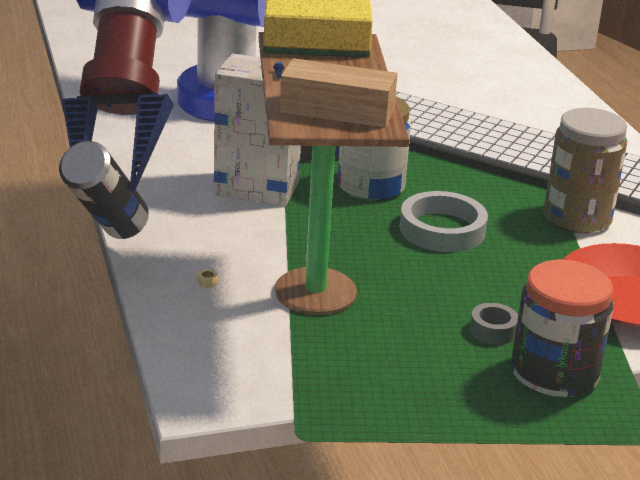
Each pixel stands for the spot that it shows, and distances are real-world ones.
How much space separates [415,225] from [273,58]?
0.915ft

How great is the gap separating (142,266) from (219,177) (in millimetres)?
179

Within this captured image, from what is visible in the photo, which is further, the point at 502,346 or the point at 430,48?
the point at 430,48

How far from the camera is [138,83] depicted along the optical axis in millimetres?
1351

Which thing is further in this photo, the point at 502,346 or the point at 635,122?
the point at 635,122

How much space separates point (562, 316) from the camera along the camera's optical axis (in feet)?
3.85

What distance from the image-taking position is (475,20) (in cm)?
207.1

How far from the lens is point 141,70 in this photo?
1357mm

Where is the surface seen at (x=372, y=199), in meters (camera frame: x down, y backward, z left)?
(-0.048, -1.528, -0.062)

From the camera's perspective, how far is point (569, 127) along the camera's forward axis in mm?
1440

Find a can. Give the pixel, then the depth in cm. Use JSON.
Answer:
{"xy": [103, 189], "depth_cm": 128.3}

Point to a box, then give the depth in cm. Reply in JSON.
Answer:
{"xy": [247, 138], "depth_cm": 147.8}

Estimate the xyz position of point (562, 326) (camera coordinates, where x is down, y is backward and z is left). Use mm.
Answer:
(78, -1173, -220)

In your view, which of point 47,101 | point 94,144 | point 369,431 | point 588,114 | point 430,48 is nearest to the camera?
point 369,431

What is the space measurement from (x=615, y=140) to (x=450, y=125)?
11.90 inches

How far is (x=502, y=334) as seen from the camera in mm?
1283

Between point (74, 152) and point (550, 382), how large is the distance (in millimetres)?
514

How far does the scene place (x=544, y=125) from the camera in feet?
5.71

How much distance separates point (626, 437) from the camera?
3.848 ft
